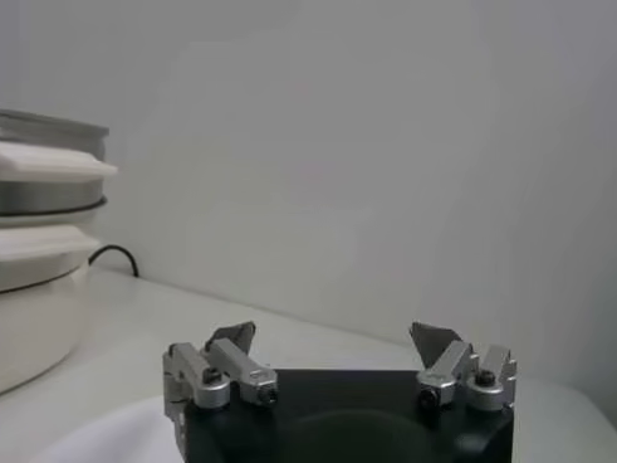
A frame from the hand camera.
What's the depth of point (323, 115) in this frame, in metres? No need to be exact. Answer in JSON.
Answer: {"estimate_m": 0.55}
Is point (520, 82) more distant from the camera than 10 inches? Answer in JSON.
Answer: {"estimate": true}
